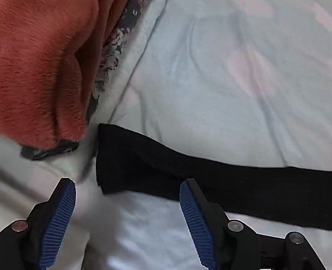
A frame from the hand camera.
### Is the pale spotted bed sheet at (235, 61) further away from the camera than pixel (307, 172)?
yep

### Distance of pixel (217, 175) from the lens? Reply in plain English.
Around 22.2 cm.

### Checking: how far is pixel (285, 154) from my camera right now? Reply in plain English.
23.1 cm, roughly.

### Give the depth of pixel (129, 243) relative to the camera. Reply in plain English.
Around 20.9 cm.

